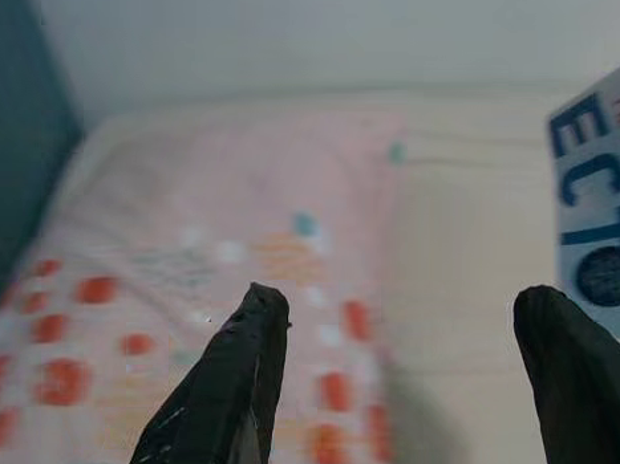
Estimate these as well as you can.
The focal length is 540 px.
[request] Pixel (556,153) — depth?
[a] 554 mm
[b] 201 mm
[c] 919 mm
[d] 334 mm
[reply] [d]
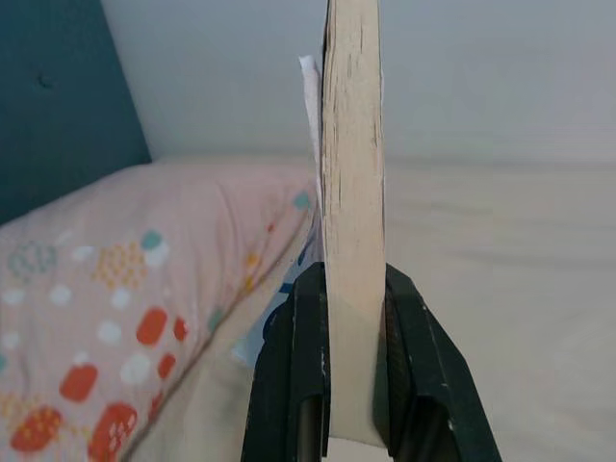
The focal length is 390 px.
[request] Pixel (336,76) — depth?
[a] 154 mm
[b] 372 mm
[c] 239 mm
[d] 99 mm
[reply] [d]
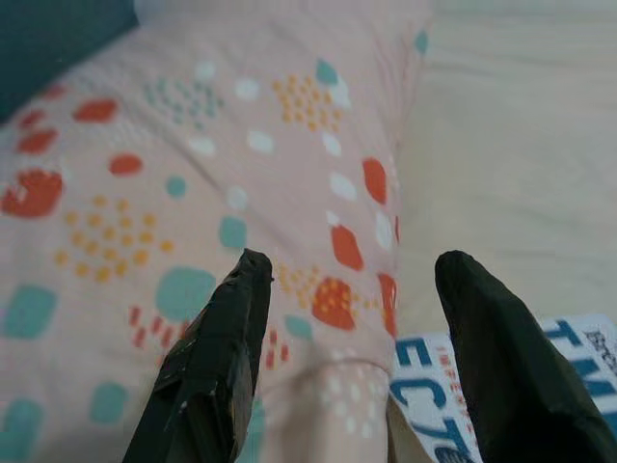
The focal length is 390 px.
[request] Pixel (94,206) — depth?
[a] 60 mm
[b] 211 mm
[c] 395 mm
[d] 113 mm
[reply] [b]
